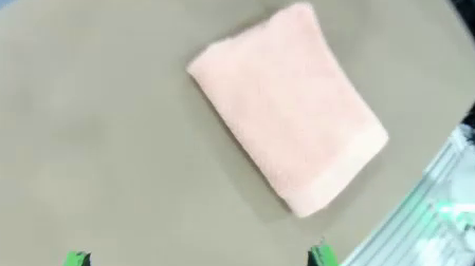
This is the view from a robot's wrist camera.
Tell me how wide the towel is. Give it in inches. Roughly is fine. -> 10
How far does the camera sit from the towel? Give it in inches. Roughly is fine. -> 20
